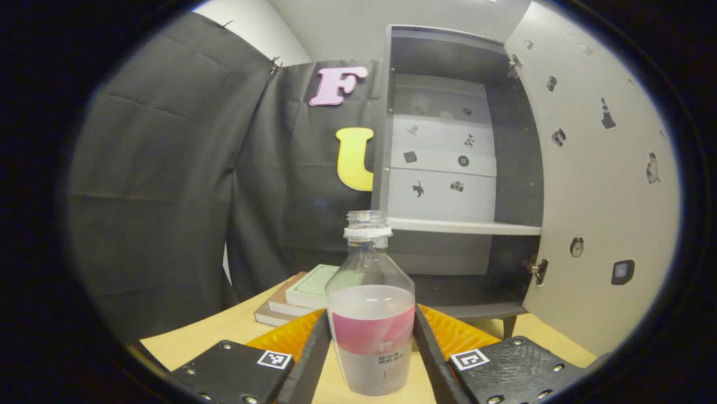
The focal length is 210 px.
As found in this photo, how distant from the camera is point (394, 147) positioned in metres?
0.669

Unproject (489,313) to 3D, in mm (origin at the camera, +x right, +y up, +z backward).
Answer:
(265, -262, -302)

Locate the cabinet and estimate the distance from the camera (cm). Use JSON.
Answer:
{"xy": [451, 164], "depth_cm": 62.9}

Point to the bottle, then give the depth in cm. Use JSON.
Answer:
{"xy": [371, 319], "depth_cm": 10.0}

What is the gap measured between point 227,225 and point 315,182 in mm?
533

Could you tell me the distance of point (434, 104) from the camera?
65.6 centimetres

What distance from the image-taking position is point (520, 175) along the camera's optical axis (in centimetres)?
42.9

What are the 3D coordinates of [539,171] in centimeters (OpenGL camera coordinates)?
(41.0, 8.1, -33.0)

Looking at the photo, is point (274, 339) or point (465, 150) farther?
point (465, 150)

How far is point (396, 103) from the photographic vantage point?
684 mm

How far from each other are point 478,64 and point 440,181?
52.1 cm

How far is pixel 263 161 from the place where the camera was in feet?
3.049

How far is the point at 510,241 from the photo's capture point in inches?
17.26

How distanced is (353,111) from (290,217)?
0.654 m

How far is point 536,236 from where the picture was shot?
0.315 metres

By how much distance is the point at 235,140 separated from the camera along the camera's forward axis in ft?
2.962

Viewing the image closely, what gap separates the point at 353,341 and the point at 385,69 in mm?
519

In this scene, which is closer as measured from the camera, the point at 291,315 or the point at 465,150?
the point at 291,315

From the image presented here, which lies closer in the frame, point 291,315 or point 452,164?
point 291,315
